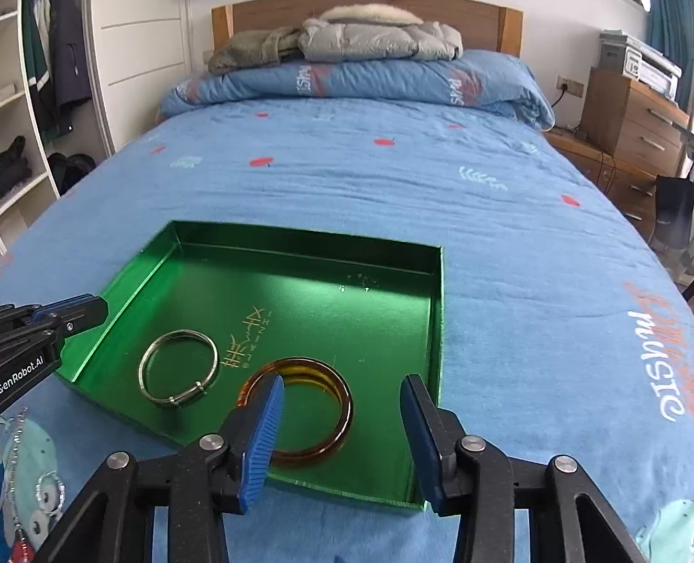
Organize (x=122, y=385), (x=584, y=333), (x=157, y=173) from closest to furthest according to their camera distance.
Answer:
1. (x=122, y=385)
2. (x=584, y=333)
3. (x=157, y=173)

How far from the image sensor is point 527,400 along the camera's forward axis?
20.4cm

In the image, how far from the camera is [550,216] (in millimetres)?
423

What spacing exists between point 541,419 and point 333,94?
3.738 feet

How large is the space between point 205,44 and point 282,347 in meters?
1.963

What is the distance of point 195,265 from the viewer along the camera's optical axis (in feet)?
1.043

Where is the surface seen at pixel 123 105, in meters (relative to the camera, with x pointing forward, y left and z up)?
(1.052, 1.015, 0.824)

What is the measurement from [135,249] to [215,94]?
1.008 m

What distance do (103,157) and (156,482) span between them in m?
1.640

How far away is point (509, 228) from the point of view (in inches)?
15.08

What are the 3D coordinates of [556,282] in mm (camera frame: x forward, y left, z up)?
(304, -232, 1)

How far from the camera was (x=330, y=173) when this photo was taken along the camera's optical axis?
48.8cm

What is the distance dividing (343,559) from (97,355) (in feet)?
0.866

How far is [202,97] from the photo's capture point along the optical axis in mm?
1038

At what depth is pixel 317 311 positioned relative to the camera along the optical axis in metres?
0.270

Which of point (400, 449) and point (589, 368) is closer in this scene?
point (400, 449)

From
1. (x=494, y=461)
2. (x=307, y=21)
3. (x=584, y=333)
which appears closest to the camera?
(x=494, y=461)

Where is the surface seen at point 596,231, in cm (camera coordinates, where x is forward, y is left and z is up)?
(40.2, -40.2, 8.7)

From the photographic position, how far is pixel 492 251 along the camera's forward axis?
1.126 feet

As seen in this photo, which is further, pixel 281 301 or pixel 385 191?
pixel 385 191

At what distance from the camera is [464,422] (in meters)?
0.195

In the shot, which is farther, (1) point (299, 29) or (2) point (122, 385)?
(1) point (299, 29)
